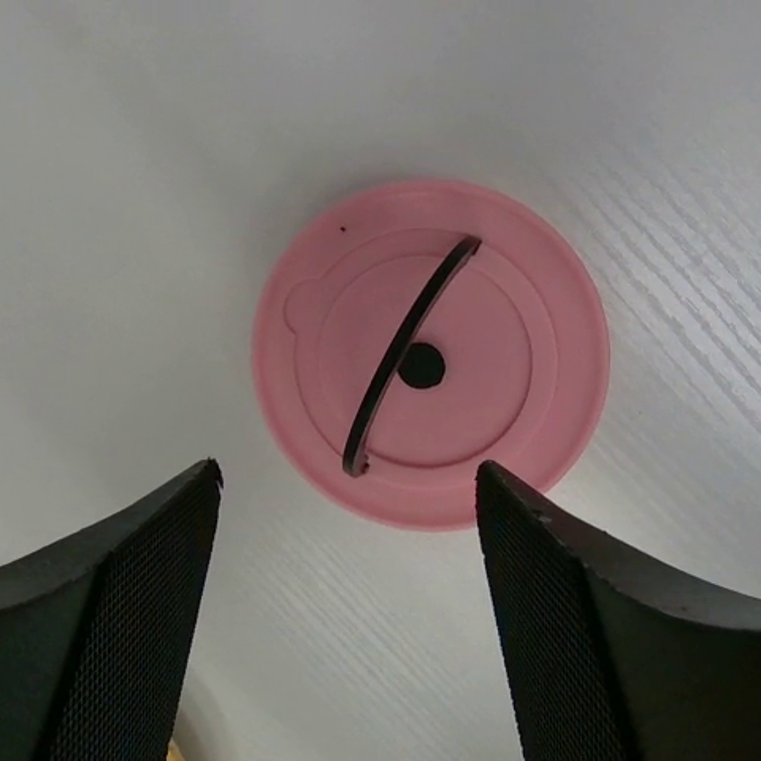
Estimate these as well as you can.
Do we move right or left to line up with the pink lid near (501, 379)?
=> Right.
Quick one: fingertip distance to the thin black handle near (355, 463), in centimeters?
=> Approximately 5.8 cm.
